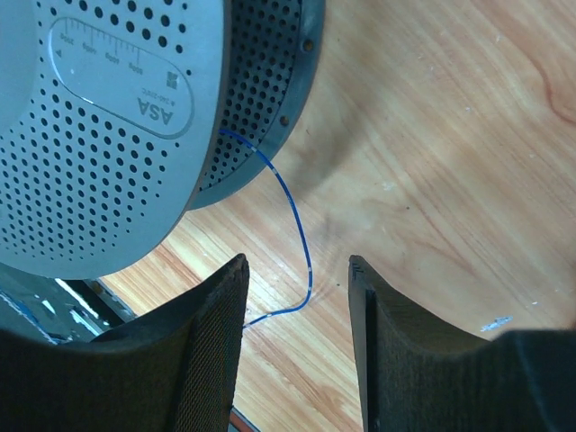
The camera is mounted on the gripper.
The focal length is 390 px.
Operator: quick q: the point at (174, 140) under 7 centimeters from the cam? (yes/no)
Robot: No.
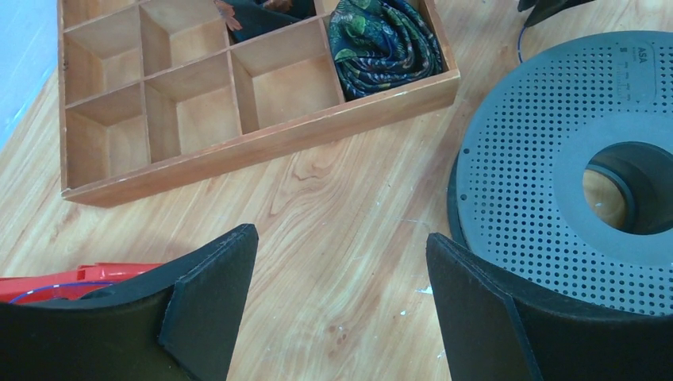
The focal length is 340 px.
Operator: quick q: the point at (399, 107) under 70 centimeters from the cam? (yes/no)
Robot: Yes.
